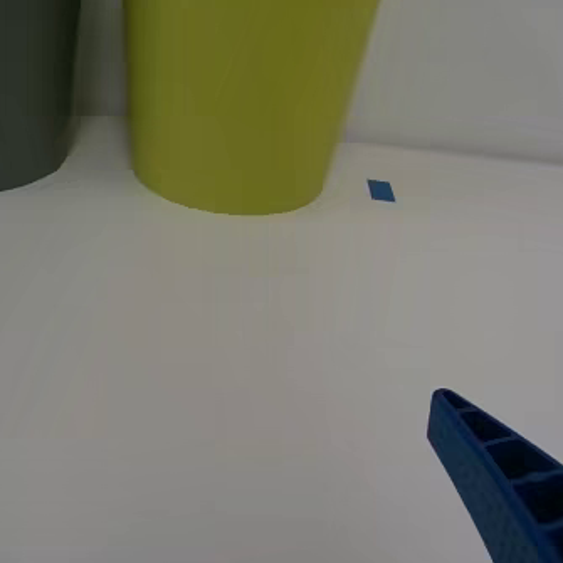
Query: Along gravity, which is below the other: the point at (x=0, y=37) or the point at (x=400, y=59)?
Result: The point at (x=400, y=59).
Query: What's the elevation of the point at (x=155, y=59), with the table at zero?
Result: 10.3cm.
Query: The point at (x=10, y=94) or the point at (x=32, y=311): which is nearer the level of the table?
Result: The point at (x=32, y=311).
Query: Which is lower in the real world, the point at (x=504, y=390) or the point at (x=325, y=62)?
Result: The point at (x=504, y=390).
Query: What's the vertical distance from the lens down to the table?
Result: 22.2cm.
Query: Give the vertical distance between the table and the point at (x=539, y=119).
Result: 4.1cm.
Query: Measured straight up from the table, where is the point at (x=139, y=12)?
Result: 13.0cm.
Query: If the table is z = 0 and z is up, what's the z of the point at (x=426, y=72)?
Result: 7.3cm.
